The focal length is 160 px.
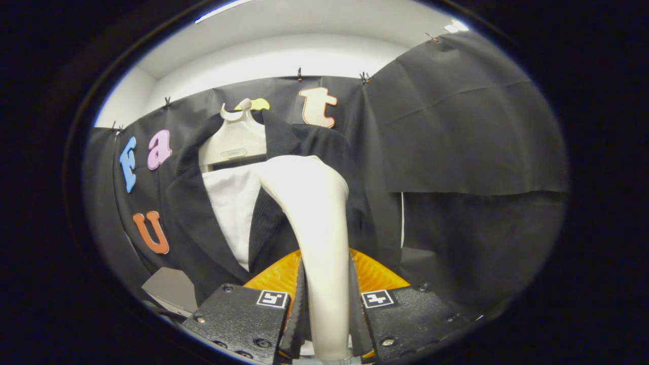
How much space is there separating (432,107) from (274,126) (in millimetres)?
546

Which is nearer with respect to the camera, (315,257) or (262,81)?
(315,257)

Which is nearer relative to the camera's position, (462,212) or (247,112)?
(247,112)

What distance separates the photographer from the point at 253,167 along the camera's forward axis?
0.233m

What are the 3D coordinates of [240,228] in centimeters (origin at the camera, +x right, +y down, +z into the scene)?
(-13.7, 7.7, 21.7)

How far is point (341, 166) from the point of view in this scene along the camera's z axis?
0.907ft

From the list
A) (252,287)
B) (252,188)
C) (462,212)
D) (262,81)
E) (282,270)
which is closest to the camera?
(252,287)

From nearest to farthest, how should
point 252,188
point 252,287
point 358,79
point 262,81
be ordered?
point 252,287
point 252,188
point 262,81
point 358,79

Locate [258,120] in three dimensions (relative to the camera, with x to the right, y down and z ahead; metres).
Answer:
(-0.131, -0.135, 0.259)

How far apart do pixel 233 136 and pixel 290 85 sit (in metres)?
0.652

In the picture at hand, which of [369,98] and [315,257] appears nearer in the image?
[315,257]

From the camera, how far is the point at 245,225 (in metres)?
0.219

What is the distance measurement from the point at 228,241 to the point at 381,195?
2.534ft

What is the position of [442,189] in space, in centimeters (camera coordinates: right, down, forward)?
(42.0, 2.0, 49.7)

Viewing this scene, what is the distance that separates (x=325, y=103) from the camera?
2.370 ft

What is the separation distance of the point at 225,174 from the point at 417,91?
69.2 cm

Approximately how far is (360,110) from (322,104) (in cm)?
21.6

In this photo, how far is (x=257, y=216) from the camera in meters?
0.208

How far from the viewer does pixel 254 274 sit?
0.198m

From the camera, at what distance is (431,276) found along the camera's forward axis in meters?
0.616

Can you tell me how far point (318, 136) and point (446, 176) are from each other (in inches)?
18.98

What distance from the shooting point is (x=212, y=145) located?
9.02 inches

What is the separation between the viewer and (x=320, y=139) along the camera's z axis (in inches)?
10.87
